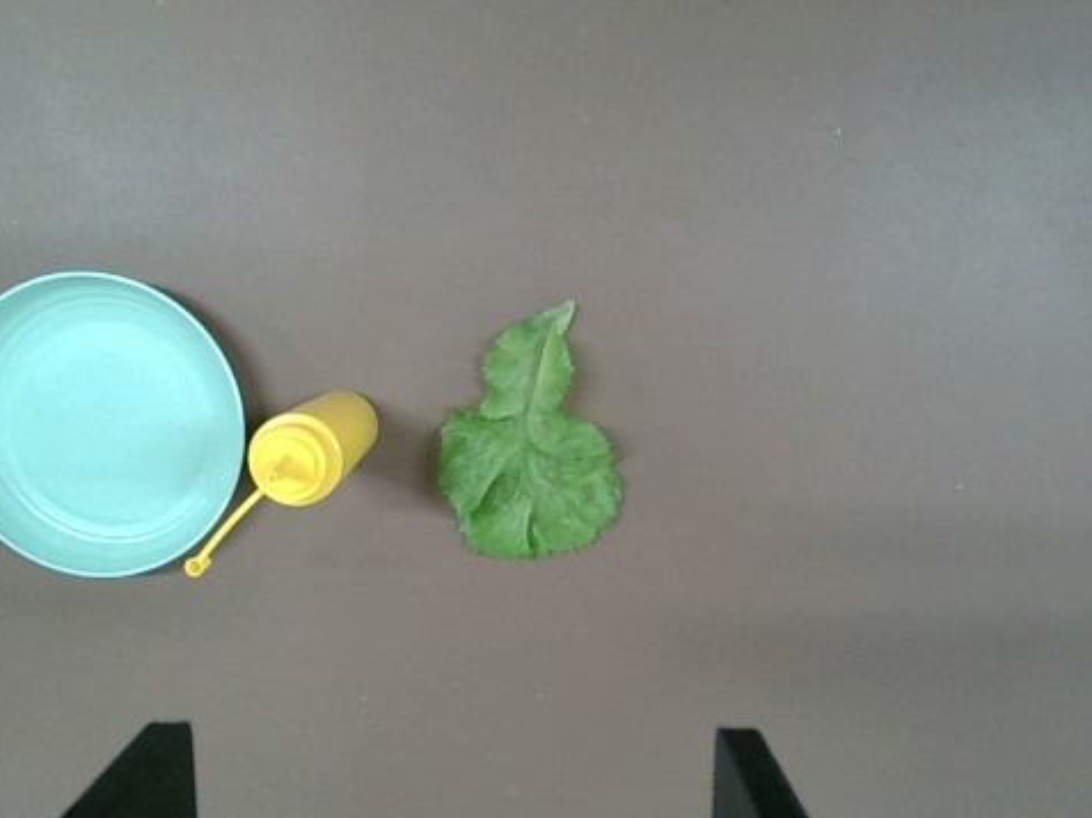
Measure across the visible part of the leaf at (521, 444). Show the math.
Real size ≈ 14.1 cm
Opposite edges: (494, 347), (551, 552)
Size in the image = √((551 − 494)² + (552 − 347)²) = 213 px
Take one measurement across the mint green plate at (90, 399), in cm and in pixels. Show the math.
Real size ≈ 19.8 cm
Opposite edges: (92, 273), (92, 576)
Size in the image = 576 − 273 = 303 px
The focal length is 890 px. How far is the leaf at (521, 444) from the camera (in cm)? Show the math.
Distance from the camera = focal length × real size ÷ size in the image = 890 × 14.1 ÷ 213 = 58.9 cm
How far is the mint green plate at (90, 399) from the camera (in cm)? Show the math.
Distance from the camera = focal length × real size ÷ size in the image = 890 × 19.8 ÷ 303 = 58.2 cm
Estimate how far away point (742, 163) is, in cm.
55.9
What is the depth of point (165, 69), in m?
0.56
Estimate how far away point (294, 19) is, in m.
0.55
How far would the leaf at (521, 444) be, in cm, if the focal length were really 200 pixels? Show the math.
Distance from the camera = focal length × real size ÷ size in the image = 200 × 14.1 ÷ 213 = 13.2 cm
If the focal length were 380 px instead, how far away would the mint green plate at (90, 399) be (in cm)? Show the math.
Distance from the camera = focal length × real size ÷ size in the image = 380 × 19.8 ÷ 303 = 24.8 cm
